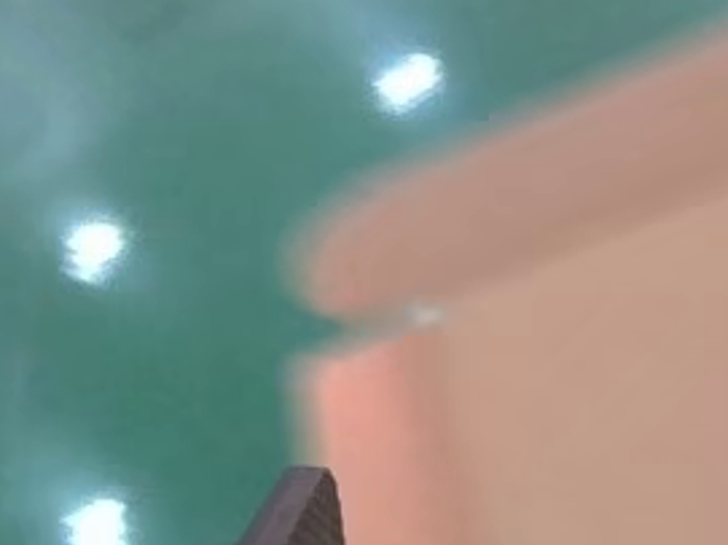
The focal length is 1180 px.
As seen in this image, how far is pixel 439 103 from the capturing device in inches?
24.29

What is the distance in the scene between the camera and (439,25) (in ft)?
2.141

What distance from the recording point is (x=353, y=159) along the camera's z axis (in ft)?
2.063

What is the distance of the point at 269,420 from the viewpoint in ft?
1.828
